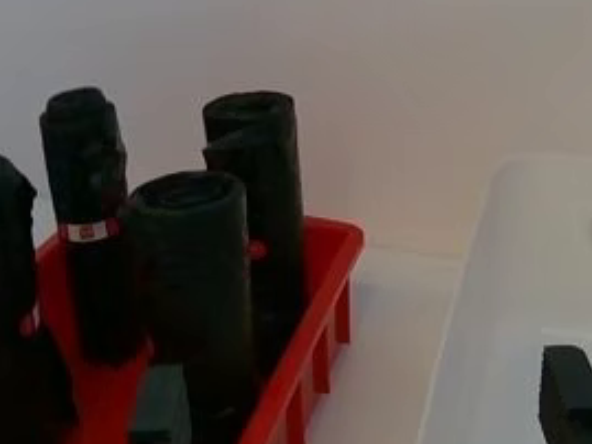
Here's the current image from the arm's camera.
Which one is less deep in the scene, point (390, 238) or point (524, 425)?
point (524, 425)
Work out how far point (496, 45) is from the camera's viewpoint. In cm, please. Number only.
53.6
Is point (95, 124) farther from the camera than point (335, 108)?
No
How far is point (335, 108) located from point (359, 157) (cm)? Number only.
3.9
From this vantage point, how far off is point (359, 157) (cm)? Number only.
60.8
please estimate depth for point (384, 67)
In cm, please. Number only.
56.8
